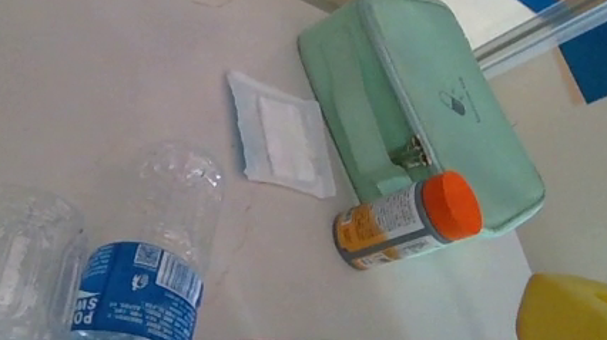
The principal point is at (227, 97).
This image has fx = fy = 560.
Question: Could you work out the 3D offset from the gripper's fingertips to the white packet? Three numbers please, in centimeters, along the camera axes: x right, y down, z forward.
Answer: (4.5, -0.9, 39.5)

Question: Give the coordinates of the orange-capped jar relative to where the fingertips meet when the gripper is closed, in centimeters, camera axes x right, y down, z forward.
Answer: (15.2, 5.1, 32.1)

